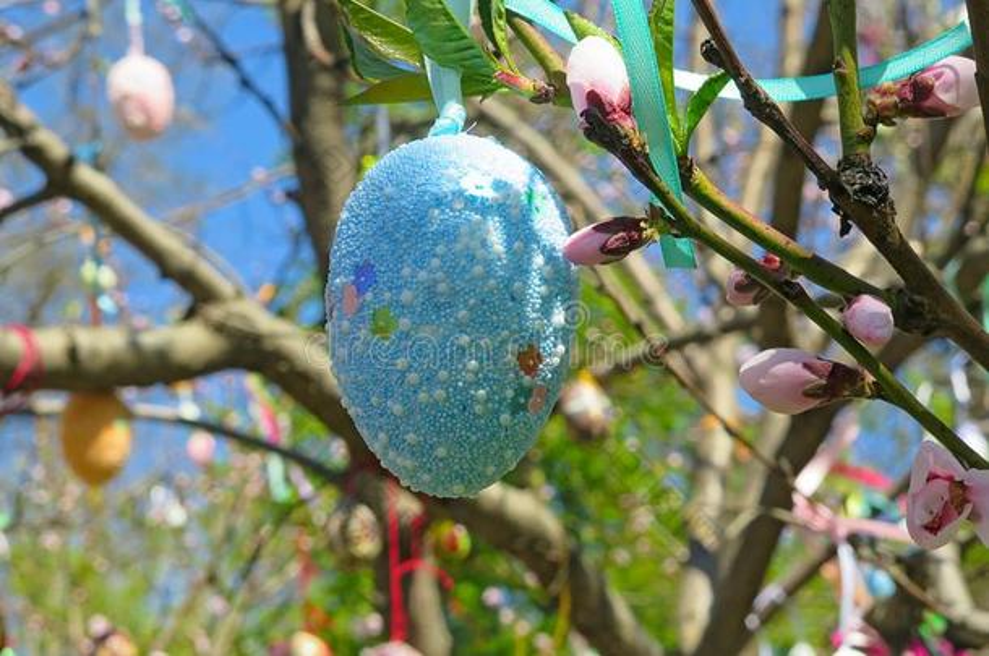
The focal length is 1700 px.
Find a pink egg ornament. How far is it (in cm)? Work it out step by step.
Position in the image: (141, 96)
Opposite edges: (132, 52), (153, 138)
Apparent span = sqrt((153 - 132)^2 + (138 - 52)^2) = 89 px
True span: about 6.1 cm
Depth = focal length * true span / apparent span = 1700 * 6.1 / 89 = 116.5 cm
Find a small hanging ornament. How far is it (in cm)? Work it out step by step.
Position in the image: (96, 436)
Opposite edges: (94, 392), (98, 485)
Apparent span = sqrt((98 - 94)^2 + (485 - 392)^2) = 93 px
True span: about 5.9 cm
Depth = focal length * true span / apparent span = 1700 * 5.9 / 93 = 107.8 cm
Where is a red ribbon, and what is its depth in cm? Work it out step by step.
Position in the image: (394, 567)
Opposite edges: (389, 478), (399, 640)
Apparent span = sqrt((399 - 389)^2 + (640 - 478)^2) = 162 px
True span: about 10.5 cm
Depth = focal length * true span / apparent span = 1700 * 10.5 / 162 = 110.2 cm
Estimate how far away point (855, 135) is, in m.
0.529
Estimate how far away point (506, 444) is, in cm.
57.9
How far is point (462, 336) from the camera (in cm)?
56.2
